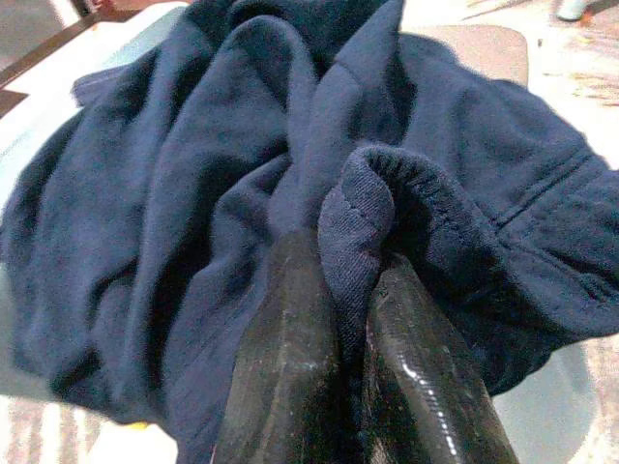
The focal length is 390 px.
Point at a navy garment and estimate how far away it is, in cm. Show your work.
Position in the image: (278, 118)
Endpoints: (10, 277), (585, 141)
Span in the image = sqrt((585 - 10)^2 + (277 - 141)^2) = 591 px
Actual span ≈ 19.2 cm
Depth = focal length * actual span / span in the image = 390 * 19.2 / 591 = 12.7 cm
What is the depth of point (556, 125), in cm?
11.7
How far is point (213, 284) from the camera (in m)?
0.104
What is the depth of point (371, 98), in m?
0.108
